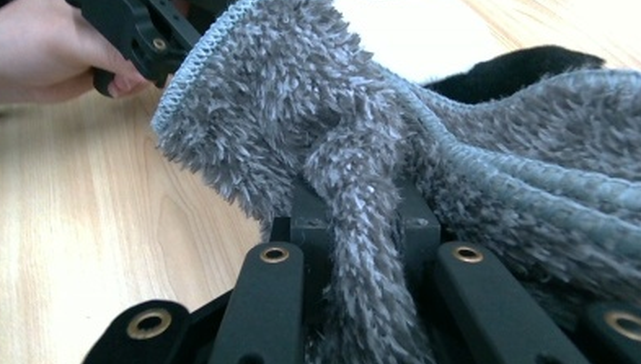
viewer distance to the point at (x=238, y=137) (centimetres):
10.3
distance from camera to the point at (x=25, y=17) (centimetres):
18.7
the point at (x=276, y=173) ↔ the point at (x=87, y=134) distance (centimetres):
25.5
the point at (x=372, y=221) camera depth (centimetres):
7.7
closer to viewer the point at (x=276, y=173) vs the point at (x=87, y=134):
point at (x=276, y=173)
